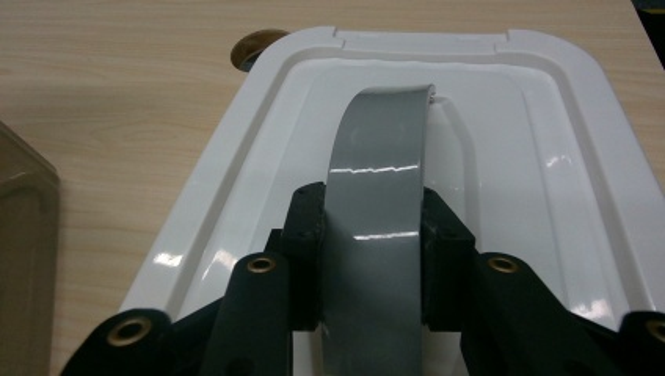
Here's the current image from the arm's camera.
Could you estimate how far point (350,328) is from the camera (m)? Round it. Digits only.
0.07
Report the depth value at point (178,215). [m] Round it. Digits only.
0.16
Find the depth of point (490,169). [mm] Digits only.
137
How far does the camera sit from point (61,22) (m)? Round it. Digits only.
0.30
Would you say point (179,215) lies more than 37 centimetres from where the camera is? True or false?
False.
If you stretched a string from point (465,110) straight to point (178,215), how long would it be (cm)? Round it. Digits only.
15
